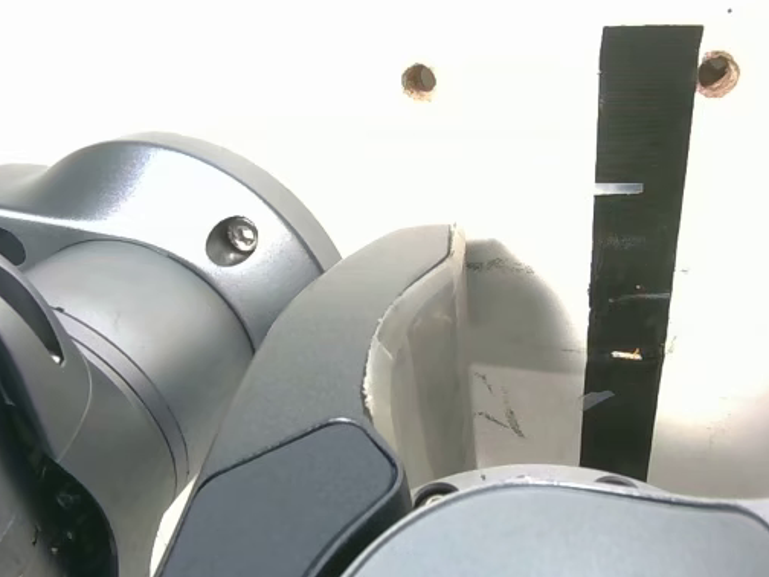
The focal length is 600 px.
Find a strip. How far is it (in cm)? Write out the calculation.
Position in the image: (643, 228)
Opposite edges: (592, 244), (674, 253)
Size in the image = sqrt((674 - 592)^2 + (253 - 244)^2) = 82 px
True size ≈ 2.0 cm
Depth = focal length * true size / size in the image = 600 * 2.0 / 82 = 14.6 cm
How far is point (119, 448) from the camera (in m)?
0.119
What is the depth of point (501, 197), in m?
0.150
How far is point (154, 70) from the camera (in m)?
0.154
